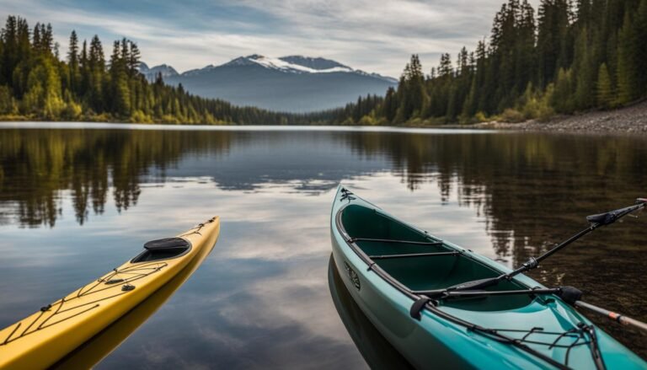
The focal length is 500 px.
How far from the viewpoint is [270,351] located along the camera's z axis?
7.23 m

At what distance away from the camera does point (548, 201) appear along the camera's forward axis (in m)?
18.4

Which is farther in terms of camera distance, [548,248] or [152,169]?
[152,169]

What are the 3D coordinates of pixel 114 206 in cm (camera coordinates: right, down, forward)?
(-728, 76, 1745)

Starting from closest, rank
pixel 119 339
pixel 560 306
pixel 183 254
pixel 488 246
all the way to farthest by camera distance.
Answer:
pixel 560 306, pixel 119 339, pixel 183 254, pixel 488 246

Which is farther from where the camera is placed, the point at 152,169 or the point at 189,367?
the point at 152,169

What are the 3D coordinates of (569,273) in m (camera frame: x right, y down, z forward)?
(4.92, 1.77, 10.02)

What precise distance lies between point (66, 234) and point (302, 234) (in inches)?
248

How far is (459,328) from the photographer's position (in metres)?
5.50

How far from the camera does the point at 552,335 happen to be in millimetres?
5480

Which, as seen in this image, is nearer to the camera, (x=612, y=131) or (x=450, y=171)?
(x=450, y=171)

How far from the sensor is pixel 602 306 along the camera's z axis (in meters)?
8.30

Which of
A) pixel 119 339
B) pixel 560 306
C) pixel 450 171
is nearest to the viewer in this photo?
pixel 560 306

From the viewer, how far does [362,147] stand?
52.6 m

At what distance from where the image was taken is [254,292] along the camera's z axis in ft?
31.3

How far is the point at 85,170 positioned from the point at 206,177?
6.82 m

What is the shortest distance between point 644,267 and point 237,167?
82.5 feet

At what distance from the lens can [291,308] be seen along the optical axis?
8.82 meters

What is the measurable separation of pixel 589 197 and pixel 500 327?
604 inches

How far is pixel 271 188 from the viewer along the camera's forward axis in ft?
75.5

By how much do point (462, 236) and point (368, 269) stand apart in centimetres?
685

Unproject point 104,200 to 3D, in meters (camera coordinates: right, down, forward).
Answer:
(-8.17, 0.57, 18.75)

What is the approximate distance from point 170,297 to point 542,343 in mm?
6478
